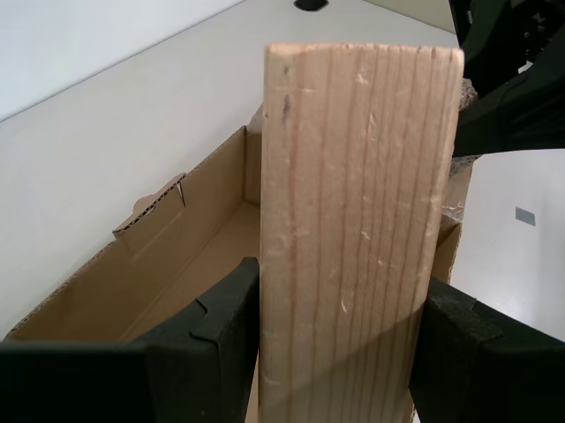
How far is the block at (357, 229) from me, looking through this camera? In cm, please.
7.0

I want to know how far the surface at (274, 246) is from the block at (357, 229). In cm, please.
1.7

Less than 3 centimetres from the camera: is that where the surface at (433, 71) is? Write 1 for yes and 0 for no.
0

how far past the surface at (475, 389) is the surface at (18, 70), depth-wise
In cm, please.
34.7

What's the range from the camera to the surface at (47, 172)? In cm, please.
37.9

